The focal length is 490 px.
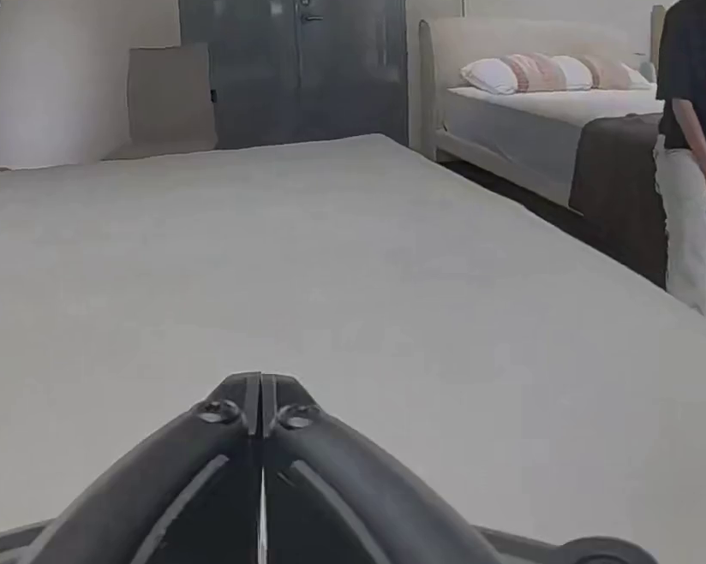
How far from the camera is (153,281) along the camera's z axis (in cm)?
62.1

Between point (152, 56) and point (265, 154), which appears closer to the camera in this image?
point (265, 154)

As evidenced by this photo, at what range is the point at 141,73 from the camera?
5.871ft

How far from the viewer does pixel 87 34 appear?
227.0 cm

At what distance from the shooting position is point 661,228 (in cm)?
145.5

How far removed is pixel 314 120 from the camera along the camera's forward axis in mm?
2954

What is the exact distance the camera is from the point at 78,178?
108.8cm

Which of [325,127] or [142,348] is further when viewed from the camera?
[325,127]

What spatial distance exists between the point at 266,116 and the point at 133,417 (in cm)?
272.8

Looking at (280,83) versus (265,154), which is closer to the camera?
(265,154)

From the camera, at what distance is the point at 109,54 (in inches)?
93.27

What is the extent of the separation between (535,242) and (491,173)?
1.961 metres

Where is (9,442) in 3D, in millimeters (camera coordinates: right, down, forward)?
(-284, 157, 343)

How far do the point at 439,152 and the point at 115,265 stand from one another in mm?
2694

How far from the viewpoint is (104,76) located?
7.930 feet

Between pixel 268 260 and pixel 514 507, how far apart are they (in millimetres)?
470

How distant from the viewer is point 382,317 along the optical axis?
55.5 cm

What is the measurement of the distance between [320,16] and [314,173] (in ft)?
6.805

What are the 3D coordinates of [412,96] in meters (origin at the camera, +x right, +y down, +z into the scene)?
(0.422, -1.216, 3.077)

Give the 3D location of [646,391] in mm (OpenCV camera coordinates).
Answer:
(281, 117, 419)

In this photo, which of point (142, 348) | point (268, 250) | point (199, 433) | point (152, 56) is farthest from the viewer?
point (152, 56)

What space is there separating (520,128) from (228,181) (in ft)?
5.400

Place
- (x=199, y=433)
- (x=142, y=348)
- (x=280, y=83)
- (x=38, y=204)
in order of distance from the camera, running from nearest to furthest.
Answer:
1. (x=199, y=433)
2. (x=142, y=348)
3. (x=38, y=204)
4. (x=280, y=83)
